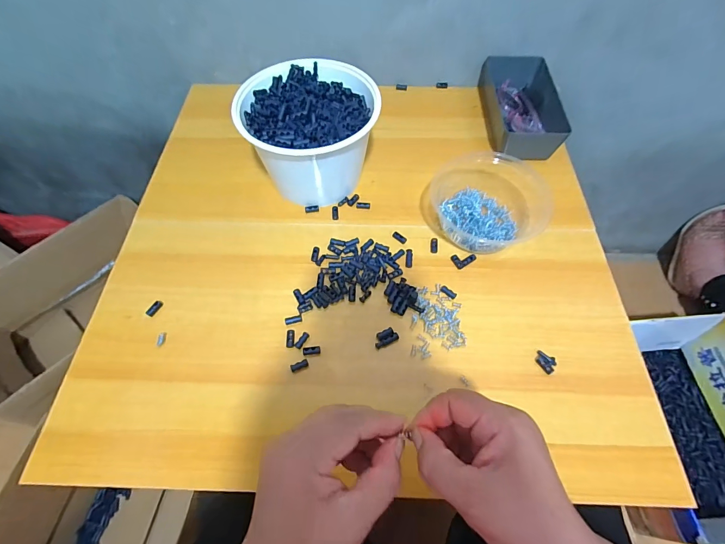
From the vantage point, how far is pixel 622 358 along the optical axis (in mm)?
382

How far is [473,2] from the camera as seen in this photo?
1.703 feet

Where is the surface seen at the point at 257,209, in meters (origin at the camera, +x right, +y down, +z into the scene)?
(-0.141, -0.085, 0.492)

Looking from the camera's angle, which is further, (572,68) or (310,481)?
(572,68)

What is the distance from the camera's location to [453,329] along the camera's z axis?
1.308 feet

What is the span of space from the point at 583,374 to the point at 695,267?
2.566 feet

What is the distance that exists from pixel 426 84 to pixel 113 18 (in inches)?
18.89

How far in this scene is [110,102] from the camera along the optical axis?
0.655 metres

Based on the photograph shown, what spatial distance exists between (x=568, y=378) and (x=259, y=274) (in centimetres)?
35.3

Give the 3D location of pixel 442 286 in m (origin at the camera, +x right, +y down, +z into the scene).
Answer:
(0.093, 0.017, 0.423)

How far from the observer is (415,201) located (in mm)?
491

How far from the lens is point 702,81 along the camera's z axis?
60.1cm

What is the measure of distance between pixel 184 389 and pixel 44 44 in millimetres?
603

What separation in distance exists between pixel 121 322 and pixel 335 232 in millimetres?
263

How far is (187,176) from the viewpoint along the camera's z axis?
531 mm

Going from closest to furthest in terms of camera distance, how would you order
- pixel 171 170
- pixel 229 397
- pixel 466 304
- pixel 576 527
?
pixel 576 527, pixel 229 397, pixel 466 304, pixel 171 170

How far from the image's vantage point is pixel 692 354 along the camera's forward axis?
32.19 inches

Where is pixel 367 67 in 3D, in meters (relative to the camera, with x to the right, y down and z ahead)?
(0.008, -0.330, 0.590)

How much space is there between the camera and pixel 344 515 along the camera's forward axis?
0.683 ft

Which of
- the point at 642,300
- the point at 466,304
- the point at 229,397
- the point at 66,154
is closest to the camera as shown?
the point at 229,397

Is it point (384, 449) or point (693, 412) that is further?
point (693, 412)

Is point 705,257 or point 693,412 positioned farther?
point 705,257

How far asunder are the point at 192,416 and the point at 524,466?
30.3 centimetres
